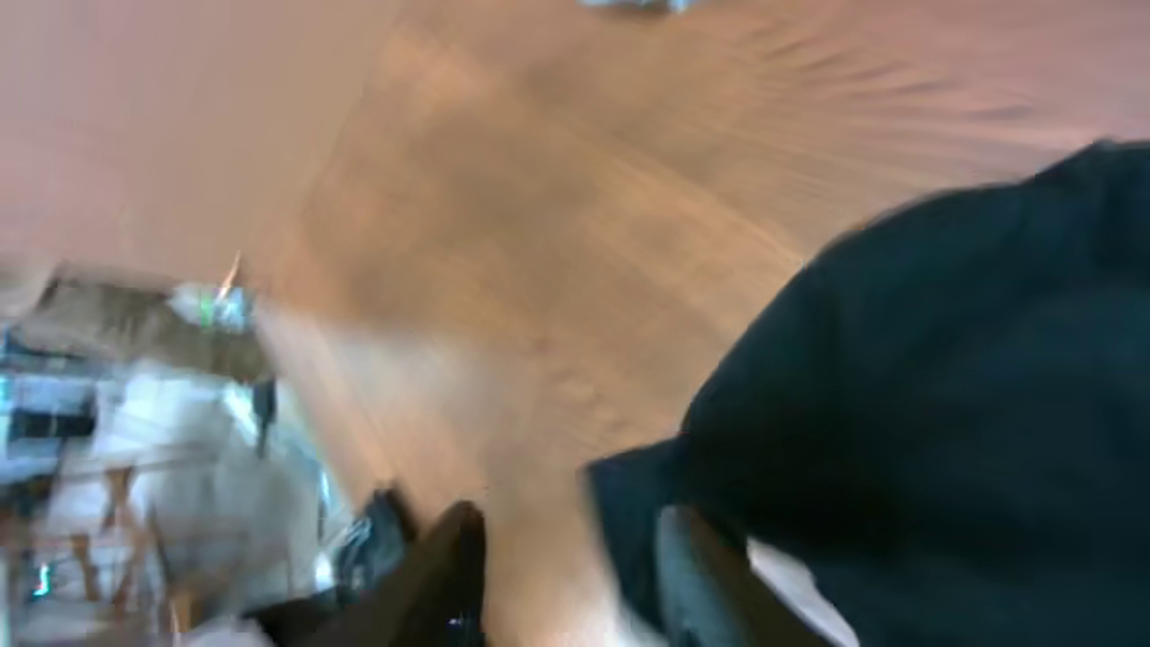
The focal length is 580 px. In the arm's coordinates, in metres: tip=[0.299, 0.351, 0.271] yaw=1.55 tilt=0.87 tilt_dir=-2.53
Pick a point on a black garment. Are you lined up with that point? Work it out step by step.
Black garment: pixel (935, 396)
Spot straight below the gripper: (860, 485)
Gap right in the image: about 0.040 m
Gap up in the image: about 0.046 m
Image right, in the arm's axes = (cos(yaw), sin(yaw)) = (cos(1.55), sin(1.55)) = (0.021, 1.000)
Image up, in the arm's axes = (-sin(yaw), cos(yaw)) = (-1.000, 0.021)
Move = gap right * image right + gap up * image up = 0.040 * (0.021, 1.000) + 0.046 * (-1.000, 0.021) = (-0.045, 0.041) m
Target = tip + move = (0.299, 0.351) + (-0.045, 0.041) = (0.254, 0.392) m
Distance to move = sqrt((-0.045)^2 + 0.041^2) = 0.061 m
Lined up (within 0.02 m)? 0.061 >= 0.02, so no
